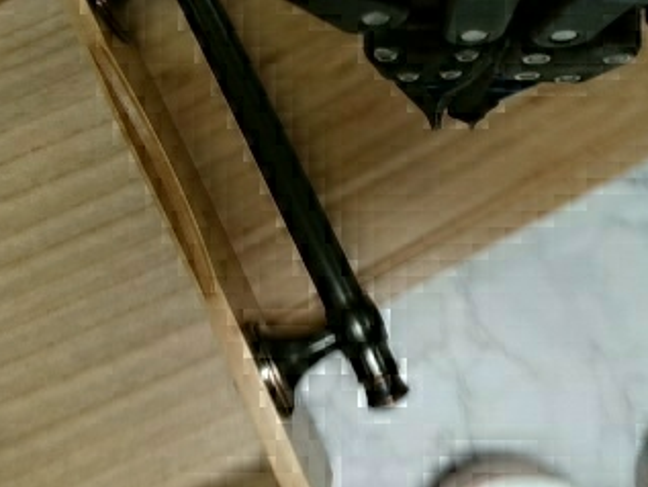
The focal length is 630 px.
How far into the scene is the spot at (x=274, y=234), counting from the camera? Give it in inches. Around 15.5 in.
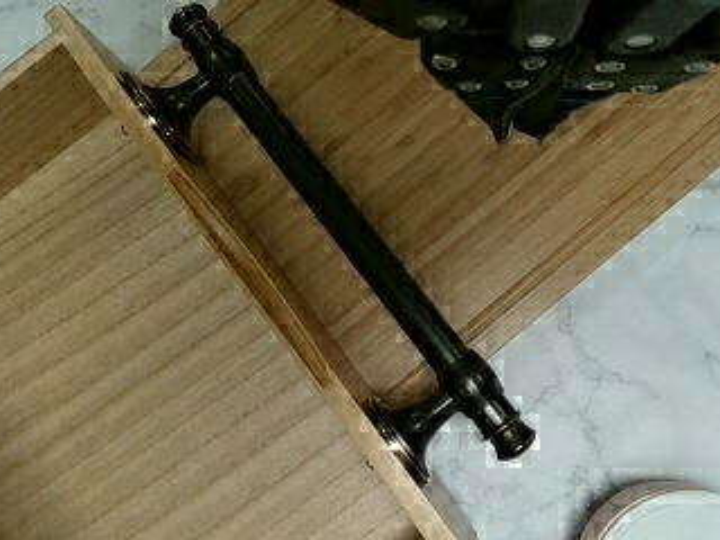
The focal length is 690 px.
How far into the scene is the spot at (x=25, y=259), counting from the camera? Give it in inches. Around 18.1 in.
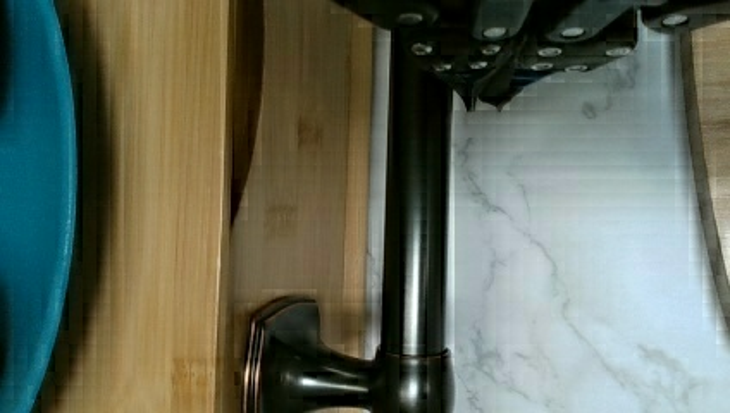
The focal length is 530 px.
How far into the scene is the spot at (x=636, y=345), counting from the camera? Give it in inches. Around 6.9 in.
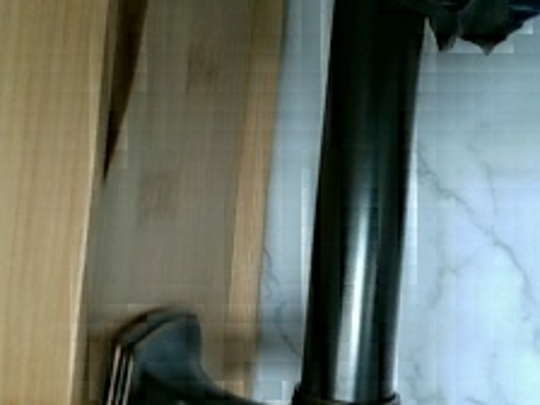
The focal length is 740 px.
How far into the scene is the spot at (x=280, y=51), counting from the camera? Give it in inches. Around 7.0 in.
